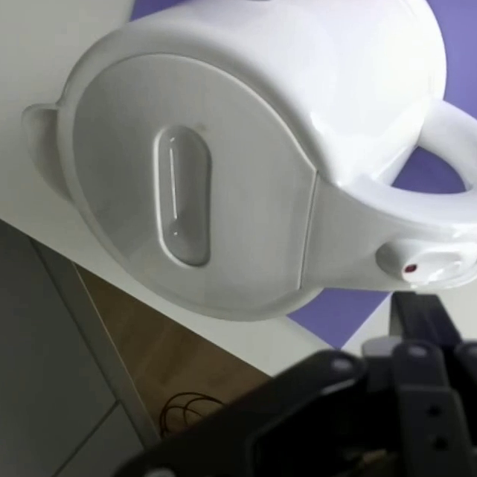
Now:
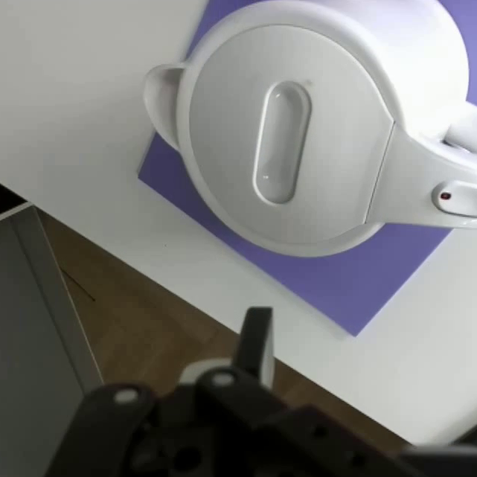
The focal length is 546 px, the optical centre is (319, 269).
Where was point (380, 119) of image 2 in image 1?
[300, 170]
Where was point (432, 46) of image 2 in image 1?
[386, 46]
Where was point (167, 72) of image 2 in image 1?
[44, 112]
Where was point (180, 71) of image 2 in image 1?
[55, 113]
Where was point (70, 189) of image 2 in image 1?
[23, 201]
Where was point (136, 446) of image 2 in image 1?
on the gripper
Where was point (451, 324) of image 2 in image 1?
hidden
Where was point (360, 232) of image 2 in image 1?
[297, 297]
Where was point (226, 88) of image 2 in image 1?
[108, 134]
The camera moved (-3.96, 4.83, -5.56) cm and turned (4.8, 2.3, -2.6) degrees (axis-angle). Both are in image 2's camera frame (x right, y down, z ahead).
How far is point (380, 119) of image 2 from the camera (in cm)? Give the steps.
In image 1: (300, 170)
Lens distortion: small
Corrected for the turn = (300, 170) rotated by (-4.8, -2.3, 2.6) degrees = (282, 215)
Parallax in x = 282 - 380 = -98 px
Pixels from centre = 282 - 319 = -37 px
Depth = (focal length · move right - pixels from centre · move ahead) / parallax = (546 · (-3.96) - (-37) · (-5.56)) / (-98) = (-2162.16 - 205.72) / (-98) = -2367.88 / (-98) = 24.2 cm
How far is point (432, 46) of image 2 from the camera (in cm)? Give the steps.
In image 1: (386, 46)
Lens distortion: small
Corrected for the turn = (386, 46) rotated by (-4.8, -2.3, 2.6) degrees = (371, 101)
Parallax in x = 371 - 432 = -61 px
Pixels from centre = 371 - 319 = 52 px
Depth = (focal length · move right - pixels from centre · move ahead) / parallax = (546 · (-3.96) - 52 · (-5.56)) / (-61) = (-2162.16 - (-289.12)) / (-61) = -1873.04 / (-61) = 30.7 cm
